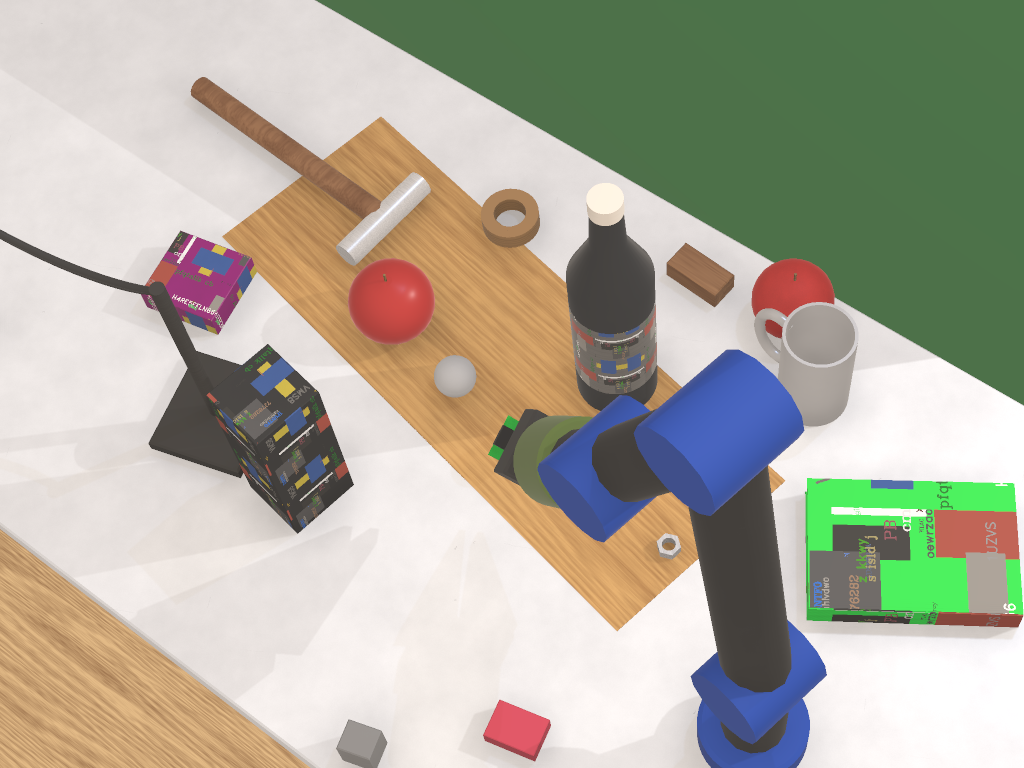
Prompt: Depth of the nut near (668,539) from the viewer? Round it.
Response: 5 feet

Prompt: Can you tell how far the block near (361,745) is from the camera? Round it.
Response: 5 feet

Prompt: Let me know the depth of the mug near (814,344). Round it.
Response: 5 feet

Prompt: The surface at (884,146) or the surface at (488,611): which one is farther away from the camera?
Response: The surface at (884,146)

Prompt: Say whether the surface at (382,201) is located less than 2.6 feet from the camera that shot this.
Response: No

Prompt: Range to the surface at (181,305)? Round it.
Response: 6 feet

